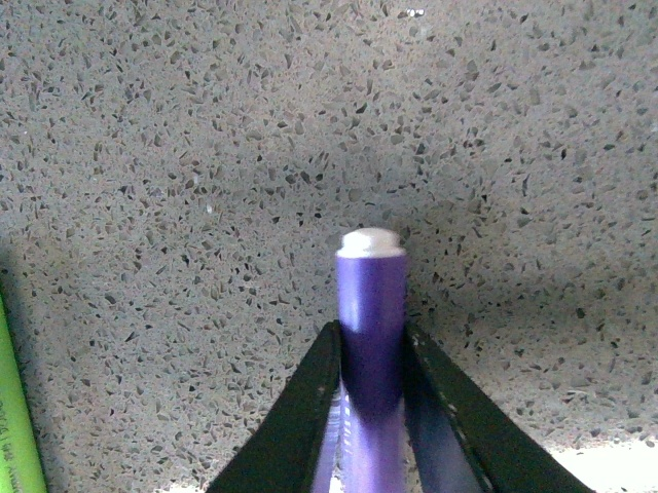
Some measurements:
The camera sees pixel 507,133 at a depth of 95 mm.
The range from the camera to pixel 594,444 is 98 mm.
Relative to the camera, pixel 618,454 sits at a depth of 97 mm.
Pixel 577,91 appears at a camera distance of 92 mm.
For pixel 37,99 versus pixel 534,204, closer to the camera is pixel 534,204.
